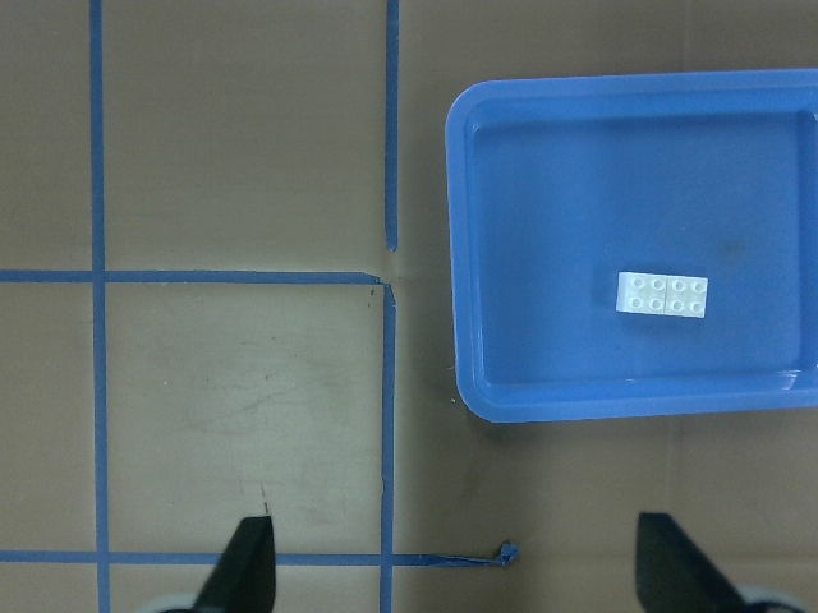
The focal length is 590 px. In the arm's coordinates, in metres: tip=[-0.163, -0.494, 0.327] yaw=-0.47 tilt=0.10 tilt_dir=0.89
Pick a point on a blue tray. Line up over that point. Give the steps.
Blue tray: pixel (586, 179)
Spot straight below the gripper: (422, 372)
Gap right in the picture ≈ 0.139 m
Gap up in the picture ≈ 0.158 m
Picture right, in the arm's axes = (cos(yaw), sin(yaw)) = (cos(-0.47), sin(-0.47)) = (0.892, -0.453)
Picture up, in the arm's axes = (-sin(yaw), cos(yaw)) = (0.453, 0.892)
Move = gap right × picture right + gap up × picture up = 0.139 × (0.892, -0.453) + 0.158 × (0.453, 0.892) = (0.196, 0.078) m
New position = tip + move = (-0.163, -0.494) + (0.196, 0.078) = (0.033, -0.416) m
Length of the move = √(0.196² + 0.078²) = 0.211 m
Already lined up (within 0.02 m)? 0.211 ≥ 0.02, so no
